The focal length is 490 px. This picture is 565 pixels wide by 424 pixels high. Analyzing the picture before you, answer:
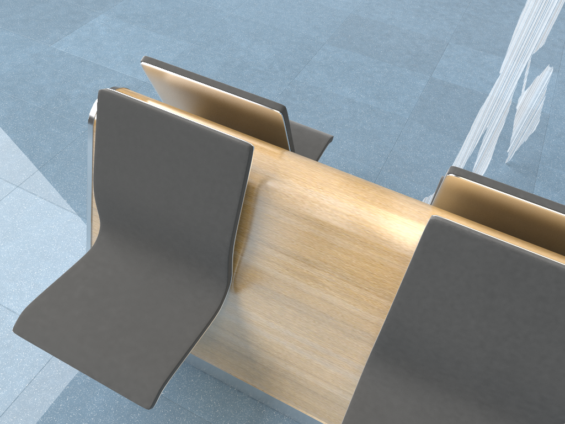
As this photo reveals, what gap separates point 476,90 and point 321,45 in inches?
41.1

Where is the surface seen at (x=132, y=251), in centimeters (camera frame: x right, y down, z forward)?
(-49, 13, 161)

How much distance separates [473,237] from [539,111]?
1632 mm

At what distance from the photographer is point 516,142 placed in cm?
250

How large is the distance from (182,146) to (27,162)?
4.79 ft

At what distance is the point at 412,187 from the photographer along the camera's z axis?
97.0 inches

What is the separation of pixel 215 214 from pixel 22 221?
4.11ft

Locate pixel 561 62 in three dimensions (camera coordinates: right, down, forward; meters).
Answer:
(1.91, -1.02, 3.34)

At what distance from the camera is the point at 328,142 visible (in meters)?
2.04

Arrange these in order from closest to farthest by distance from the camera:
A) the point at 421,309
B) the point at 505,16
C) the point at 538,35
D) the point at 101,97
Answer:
the point at 421,309 < the point at 101,97 < the point at 538,35 < the point at 505,16

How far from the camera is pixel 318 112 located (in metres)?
2.81

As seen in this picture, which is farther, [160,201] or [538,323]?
[160,201]

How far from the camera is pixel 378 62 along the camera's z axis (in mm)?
3195

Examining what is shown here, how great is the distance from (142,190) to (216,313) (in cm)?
44

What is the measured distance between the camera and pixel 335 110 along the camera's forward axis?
9.31ft

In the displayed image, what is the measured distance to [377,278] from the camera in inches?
52.3

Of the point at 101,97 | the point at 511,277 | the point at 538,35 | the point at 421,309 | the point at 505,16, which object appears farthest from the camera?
the point at 505,16

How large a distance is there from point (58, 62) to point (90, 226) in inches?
68.2

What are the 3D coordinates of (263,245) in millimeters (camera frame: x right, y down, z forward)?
(-56, 100, 1439)

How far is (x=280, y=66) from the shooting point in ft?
10.2

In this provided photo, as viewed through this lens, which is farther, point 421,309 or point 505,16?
point 505,16

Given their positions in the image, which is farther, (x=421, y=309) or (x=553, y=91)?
(x=553, y=91)

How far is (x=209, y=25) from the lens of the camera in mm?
3374
